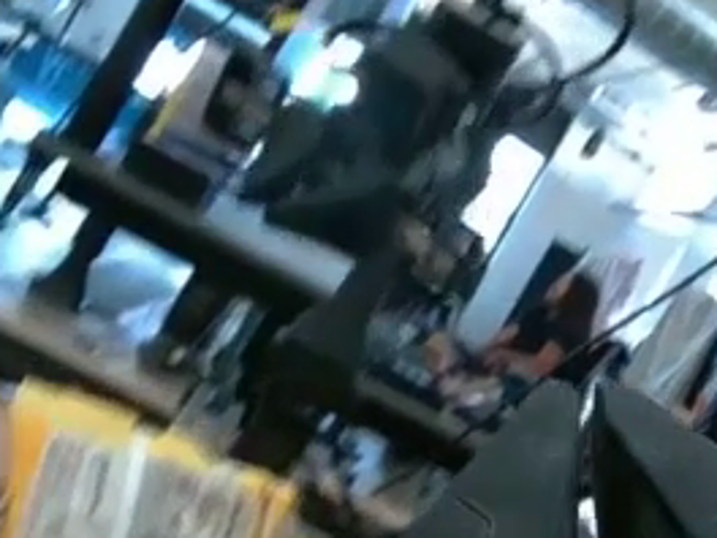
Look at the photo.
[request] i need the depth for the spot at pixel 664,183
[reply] about 195.9in
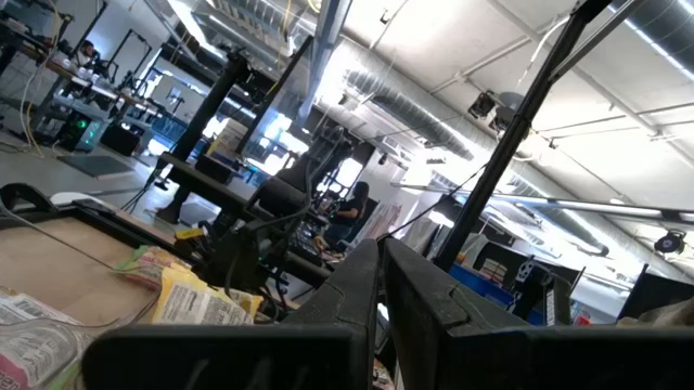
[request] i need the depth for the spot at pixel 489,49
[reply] about 130.1in
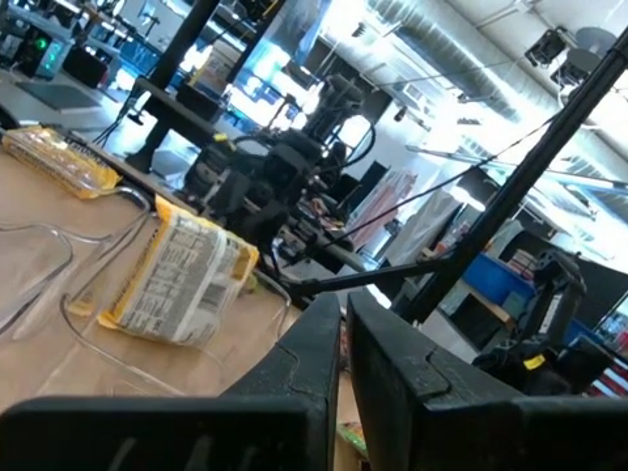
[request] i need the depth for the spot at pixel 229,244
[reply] about 15.4in
